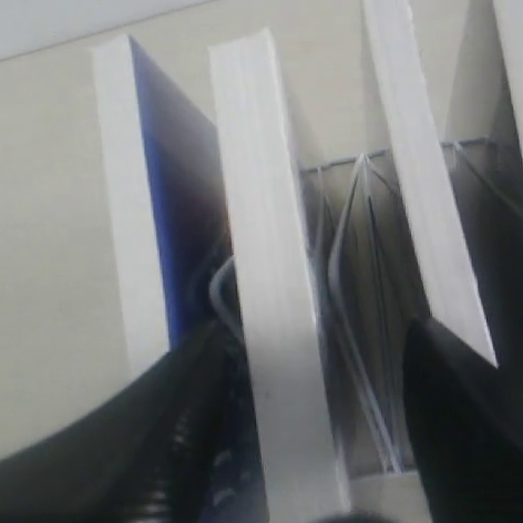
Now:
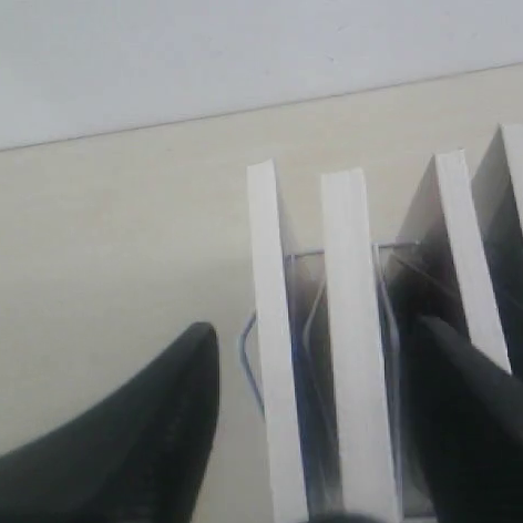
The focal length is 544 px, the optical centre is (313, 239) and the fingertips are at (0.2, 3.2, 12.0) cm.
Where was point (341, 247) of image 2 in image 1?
[245, 158]
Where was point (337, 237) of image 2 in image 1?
[235, 142]
